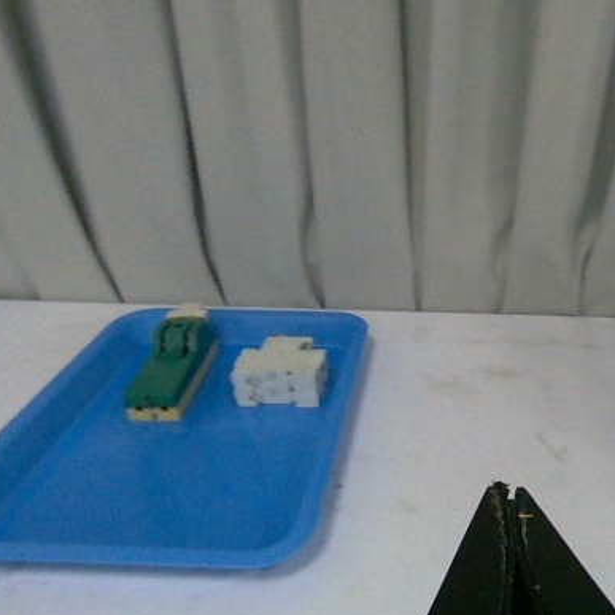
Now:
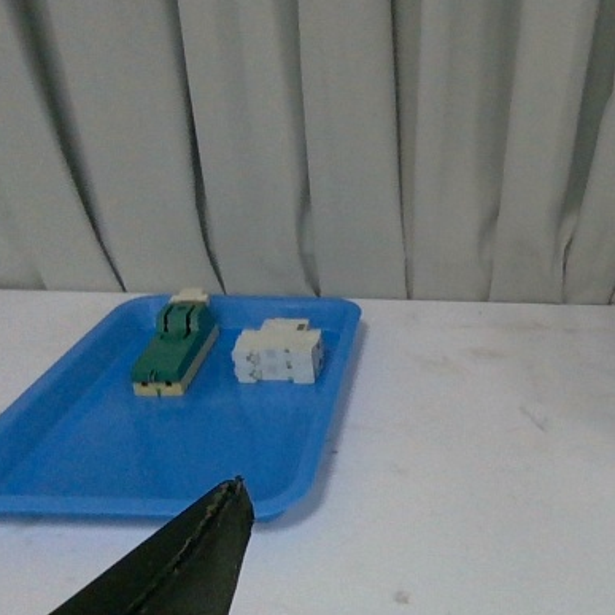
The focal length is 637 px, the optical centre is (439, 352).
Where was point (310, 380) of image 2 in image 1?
[314, 404]
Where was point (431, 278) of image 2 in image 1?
[441, 289]
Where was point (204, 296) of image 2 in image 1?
[202, 311]
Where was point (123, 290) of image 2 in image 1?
[119, 300]
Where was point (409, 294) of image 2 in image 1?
[418, 306]
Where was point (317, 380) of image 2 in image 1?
[321, 404]
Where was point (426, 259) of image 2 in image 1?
[436, 270]
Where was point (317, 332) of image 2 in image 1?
[320, 353]
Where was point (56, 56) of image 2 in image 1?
[43, 58]
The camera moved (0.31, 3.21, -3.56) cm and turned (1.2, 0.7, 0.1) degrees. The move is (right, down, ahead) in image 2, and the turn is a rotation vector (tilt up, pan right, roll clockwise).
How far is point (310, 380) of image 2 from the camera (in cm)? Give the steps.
In image 1: (314, 404)
Lens distortion: small
Corrected for the turn = (314, 404) rotated by (-1.2, -0.7, -0.1) degrees = (306, 418)
Shift in y = 418 - 380 = 38 px
Pixels from centre = 418 - 352 = 66 px
Depth = (focal length * move down - pixels from centre * move ahead) / shift = (637 * 3.21 - 66 * (-3.56)) / 38 = (2044.77 - (-234.96)) / 38 = 2279.73 / 38 = 60.0 cm
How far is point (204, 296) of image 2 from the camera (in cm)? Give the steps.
In image 1: (202, 311)
Lens distortion: small
Corrected for the turn = (202, 311) rotated by (-1.2, -0.7, -0.1) degrees = (193, 325)
Shift in y = 325 - 296 = 29 px
Pixels from centre = 325 - 352 = -27 px
Depth = (focal length * move down - pixels from centre * move ahead) / shift = (637 * 3.21 - (-27) * (-3.56)) / 29 = (2044.77 - 96.12) / 29 = 1948.65 / 29 = 67.2 cm
